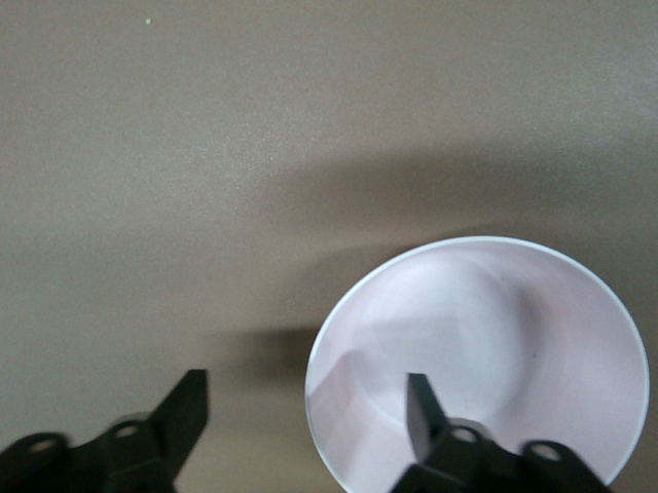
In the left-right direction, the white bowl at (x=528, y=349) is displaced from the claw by 10.1 cm to the right.
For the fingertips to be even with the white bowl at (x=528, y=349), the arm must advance 1.9 cm.
